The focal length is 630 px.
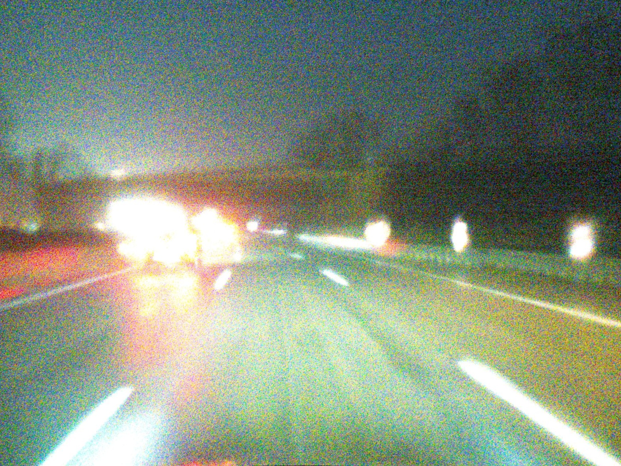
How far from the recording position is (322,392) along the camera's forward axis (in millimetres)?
6071

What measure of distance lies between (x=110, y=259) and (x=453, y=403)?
16.7 meters

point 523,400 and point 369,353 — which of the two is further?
point 369,353

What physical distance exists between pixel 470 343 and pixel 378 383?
2.84m

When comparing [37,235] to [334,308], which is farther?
[37,235]

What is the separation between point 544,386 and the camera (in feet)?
21.2

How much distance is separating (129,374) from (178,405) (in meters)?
1.28

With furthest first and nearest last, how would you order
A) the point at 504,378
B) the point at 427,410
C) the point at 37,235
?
the point at 37,235
the point at 504,378
the point at 427,410

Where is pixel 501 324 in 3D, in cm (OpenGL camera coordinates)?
(324, -148, -1073)

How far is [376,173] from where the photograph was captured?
191 feet

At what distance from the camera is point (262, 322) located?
1077cm

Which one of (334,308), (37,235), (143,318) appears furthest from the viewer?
(37,235)

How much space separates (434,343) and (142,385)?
4307mm

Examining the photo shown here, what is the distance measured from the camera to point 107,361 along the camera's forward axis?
290 inches

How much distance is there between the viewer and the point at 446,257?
2987cm

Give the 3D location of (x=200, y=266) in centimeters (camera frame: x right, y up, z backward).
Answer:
(-369, -108, -2101)

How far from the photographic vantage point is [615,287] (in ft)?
55.8

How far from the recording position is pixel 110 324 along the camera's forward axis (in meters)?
10.2

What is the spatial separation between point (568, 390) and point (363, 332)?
12.6ft

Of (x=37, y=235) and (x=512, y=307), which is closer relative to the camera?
(x=512, y=307)

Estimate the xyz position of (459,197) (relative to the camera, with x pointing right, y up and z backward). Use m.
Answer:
(7.04, 1.62, -29.79)

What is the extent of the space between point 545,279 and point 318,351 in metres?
14.7

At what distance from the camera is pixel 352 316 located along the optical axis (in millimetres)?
11625
